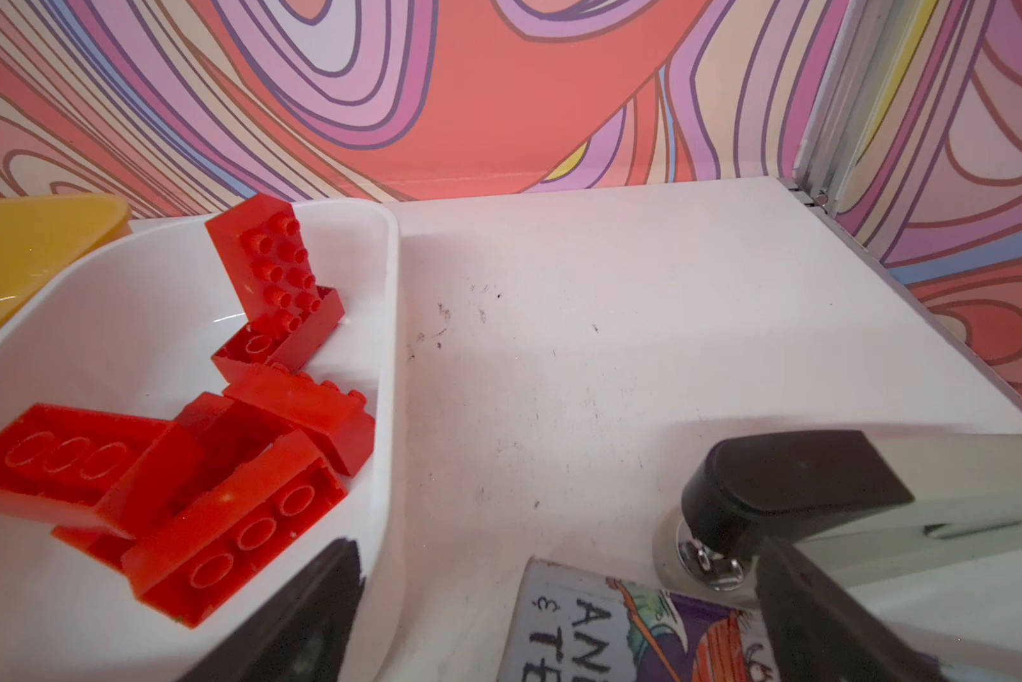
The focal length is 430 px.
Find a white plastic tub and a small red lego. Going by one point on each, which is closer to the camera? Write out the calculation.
White plastic tub: pixel (118, 333), depth ≈ 22.6 cm
Small red lego: pixel (199, 557), depth ≈ 14.9 cm
Comparison: 14.9 < 22.6
Closer: small red lego
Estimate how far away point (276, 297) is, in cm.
21.9
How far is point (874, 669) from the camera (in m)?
0.06
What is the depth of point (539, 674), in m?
0.13
